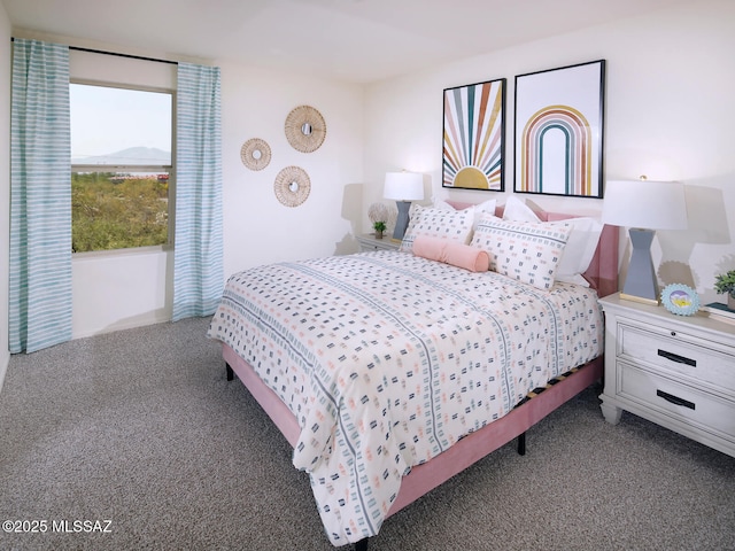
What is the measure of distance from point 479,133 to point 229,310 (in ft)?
8.32

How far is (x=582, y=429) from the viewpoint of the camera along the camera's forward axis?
2477mm

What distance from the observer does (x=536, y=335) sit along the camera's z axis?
231cm

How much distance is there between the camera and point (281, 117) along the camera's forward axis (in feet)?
15.0

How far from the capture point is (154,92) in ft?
12.9

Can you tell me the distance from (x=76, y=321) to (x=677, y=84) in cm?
473

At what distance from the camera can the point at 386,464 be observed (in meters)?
1.60

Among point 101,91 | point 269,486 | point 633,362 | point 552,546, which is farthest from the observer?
point 101,91

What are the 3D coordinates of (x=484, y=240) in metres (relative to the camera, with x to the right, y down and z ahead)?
(0.80, -0.24, 3.03)

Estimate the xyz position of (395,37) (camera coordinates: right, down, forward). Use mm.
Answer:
(211, -1783, 3301)

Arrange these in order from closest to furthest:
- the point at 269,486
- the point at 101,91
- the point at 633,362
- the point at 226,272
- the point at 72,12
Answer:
the point at 269,486, the point at 633,362, the point at 72,12, the point at 101,91, the point at 226,272

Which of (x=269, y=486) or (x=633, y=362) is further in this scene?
(x=633, y=362)

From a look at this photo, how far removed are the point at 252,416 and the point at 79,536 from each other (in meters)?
1.00

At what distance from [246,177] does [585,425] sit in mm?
3637

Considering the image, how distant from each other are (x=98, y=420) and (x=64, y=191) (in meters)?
1.95

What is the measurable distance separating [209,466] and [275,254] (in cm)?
288

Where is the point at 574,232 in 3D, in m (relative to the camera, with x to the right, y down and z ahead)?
(1.38, -0.29, 2.94)

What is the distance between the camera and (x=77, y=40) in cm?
347

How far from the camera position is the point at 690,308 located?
2.23m

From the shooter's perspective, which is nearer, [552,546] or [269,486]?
[552,546]

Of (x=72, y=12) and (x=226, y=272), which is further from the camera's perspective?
(x=226, y=272)

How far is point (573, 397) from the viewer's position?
111 inches

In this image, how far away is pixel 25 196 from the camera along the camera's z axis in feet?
11.0
